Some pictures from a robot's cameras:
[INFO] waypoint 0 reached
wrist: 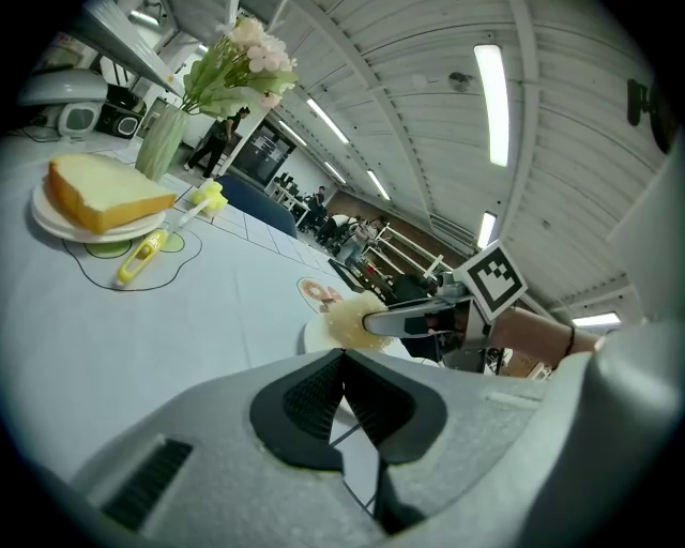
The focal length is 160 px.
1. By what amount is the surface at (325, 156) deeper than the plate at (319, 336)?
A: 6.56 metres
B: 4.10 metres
B
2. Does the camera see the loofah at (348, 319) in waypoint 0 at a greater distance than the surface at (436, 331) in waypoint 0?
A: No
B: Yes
B
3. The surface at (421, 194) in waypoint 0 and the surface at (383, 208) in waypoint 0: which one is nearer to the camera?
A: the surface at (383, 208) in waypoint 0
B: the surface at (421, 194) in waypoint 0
B
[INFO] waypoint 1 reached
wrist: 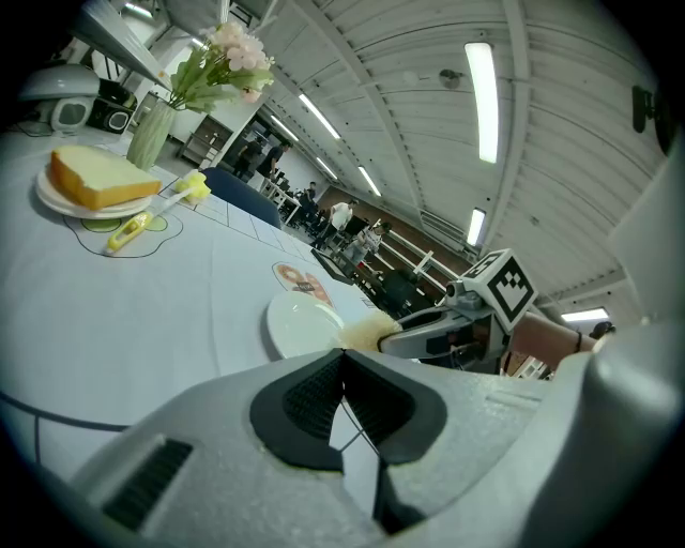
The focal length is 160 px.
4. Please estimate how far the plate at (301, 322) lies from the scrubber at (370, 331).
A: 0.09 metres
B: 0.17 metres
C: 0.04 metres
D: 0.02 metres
A
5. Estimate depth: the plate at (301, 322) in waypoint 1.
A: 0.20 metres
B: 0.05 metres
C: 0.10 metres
A
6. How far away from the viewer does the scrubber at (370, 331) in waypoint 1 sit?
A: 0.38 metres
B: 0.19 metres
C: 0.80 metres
B
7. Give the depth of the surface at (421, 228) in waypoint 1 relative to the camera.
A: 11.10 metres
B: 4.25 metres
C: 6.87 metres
B
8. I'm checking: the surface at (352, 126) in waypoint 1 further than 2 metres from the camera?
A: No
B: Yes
B
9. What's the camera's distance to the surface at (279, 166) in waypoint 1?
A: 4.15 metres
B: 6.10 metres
A
